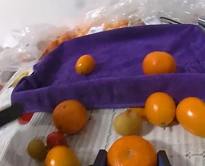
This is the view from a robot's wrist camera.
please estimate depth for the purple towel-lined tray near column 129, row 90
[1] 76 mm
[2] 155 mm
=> [2]
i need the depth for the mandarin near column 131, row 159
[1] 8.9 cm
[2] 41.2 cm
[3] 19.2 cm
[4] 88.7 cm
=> [1]
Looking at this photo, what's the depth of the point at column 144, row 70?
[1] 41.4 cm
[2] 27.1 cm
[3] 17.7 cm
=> [3]
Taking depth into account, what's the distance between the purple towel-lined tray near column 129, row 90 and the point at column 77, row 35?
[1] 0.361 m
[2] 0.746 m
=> [1]
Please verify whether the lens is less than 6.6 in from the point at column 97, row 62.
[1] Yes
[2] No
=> [2]
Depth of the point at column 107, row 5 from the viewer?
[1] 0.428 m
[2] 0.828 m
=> [1]
